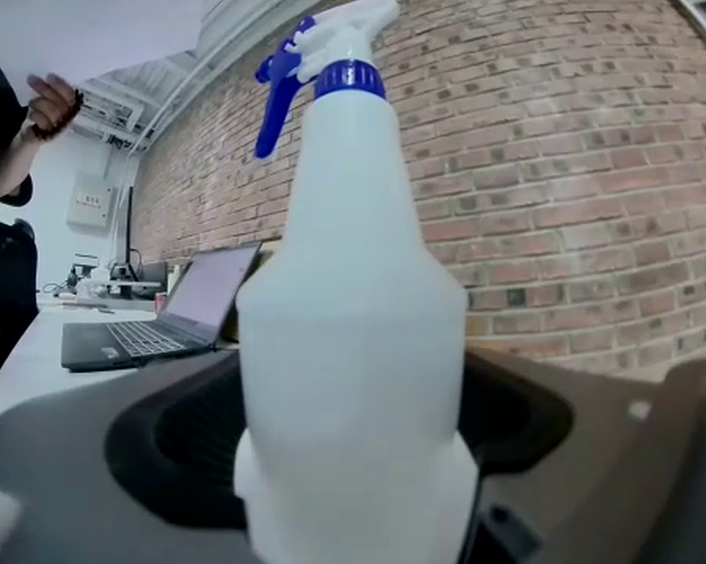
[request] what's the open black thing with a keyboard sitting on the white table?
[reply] a laptop
[request] Depth comparison between the spray bottle at column 355, row 337 and point column 291, row 141: which is farther? Tell me briefly.
[reply] point column 291, row 141
[request] Does the gap between the lens and point column 292, row 141 exceed 200 cm?
[reply] nope
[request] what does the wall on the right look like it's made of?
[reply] brick
[request] distance camera point column 432, row 130
Use cm. Tell me briefly.
[reply] Roughly 55.3 cm from the viewpoint.
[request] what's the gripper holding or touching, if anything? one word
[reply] bottle
[request] Say how far point column 535, row 193 is from the spray bottle at column 355, row 337. Use cm. Tell me briefly.
[reply] Just about 60.9 cm.
